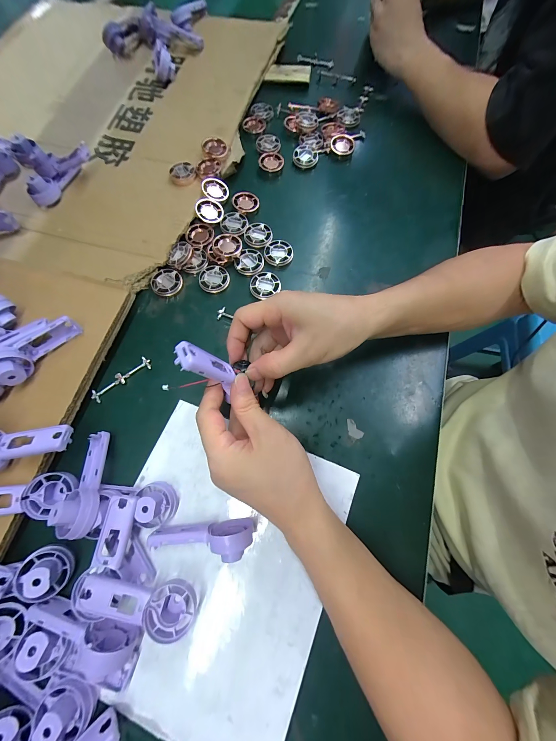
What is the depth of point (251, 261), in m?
0.350
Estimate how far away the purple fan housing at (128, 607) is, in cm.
22.3
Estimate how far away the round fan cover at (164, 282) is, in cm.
34.7
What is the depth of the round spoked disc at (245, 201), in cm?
38.1
